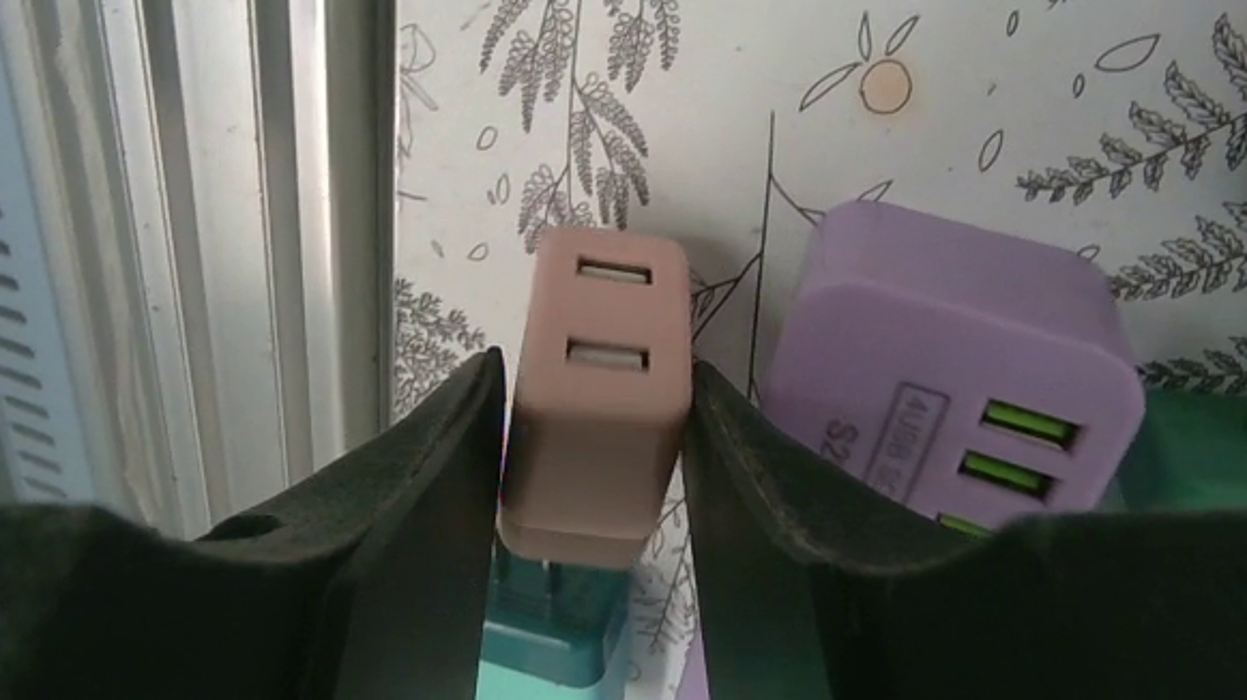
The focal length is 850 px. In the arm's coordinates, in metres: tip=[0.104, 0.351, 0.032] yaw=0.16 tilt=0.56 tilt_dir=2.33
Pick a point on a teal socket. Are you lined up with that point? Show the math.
Teal socket: at (544, 690)
Going straight down, the gripper lands at: (591, 375)
Error right in the image ≈ -0.010 m
Error up in the image ≈ -0.079 m
Image right, in the arm's axes = (cos(yaw), sin(yaw)) = (cos(0.16), sin(0.16)) = (0.987, 0.159)
Image up, in the arm's axes = (-sin(yaw), cos(yaw)) = (-0.159, 0.987)
Move = error right · image right + error up · image up = -0.010 · (0.987, 0.159) + (-0.079) · (-0.159, 0.987) = (0.003, -0.080) m
Target = tip + move = (0.104, 0.351) + (0.003, -0.080) = (0.107, 0.271) m
Distance to move = √(0.003² + (-0.080)²) = 0.080 m
Lined up (within 0.02 m)? 0.080 ≥ 0.02, so no
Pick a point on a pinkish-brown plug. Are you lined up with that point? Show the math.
Pinkish-brown plug: at (597, 378)
Going straight down, the gripper lands at: (591, 375)
Error right in the image ≈ 0.009 m
Error up in the image ≈ 0.014 m
Image right, in the arm's axes = (cos(yaw), sin(yaw)) = (cos(0.16), sin(0.16)) = (0.987, 0.159)
Image up, in the arm's axes = (-sin(yaw), cos(yaw)) = (-0.159, 0.987)
Move = error right · image right + error up · image up = 0.009 · (0.987, 0.159) + 0.014 · (-0.159, 0.987) = (0.007, 0.015) m
Target = tip + move = (0.104, 0.351) + (0.007, 0.015) = (0.111, 0.366) m
Distance to move = √(0.007² + 0.015²) = 0.017 m
Lined up (within 0.02 m)? 0.017 < 0.02, so yes
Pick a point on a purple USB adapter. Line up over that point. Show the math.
Purple USB adapter: at (962, 378)
Going straight down, the gripper lands at: (591, 375)
Error right in the image ≈ 0.058 m
Error up in the image ≈ 0.018 m
Image right, in the arm's axes = (cos(yaw), sin(yaw)) = (cos(0.16), sin(0.16)) = (0.987, 0.159)
Image up, in the arm's axes = (-sin(yaw), cos(yaw)) = (-0.159, 0.987)
Move = error right · image right + error up · image up = 0.058 · (0.987, 0.159) + 0.018 · (-0.159, 0.987) = (0.054, 0.027) m
Target = tip + move = (0.104, 0.351) + (0.054, 0.027) = (0.158, 0.378) m
Distance to move = √(0.054² + 0.027²) = 0.060 m
Lined up before moving (within 0.02 m)? 0.060 ≥ 0.02, so no
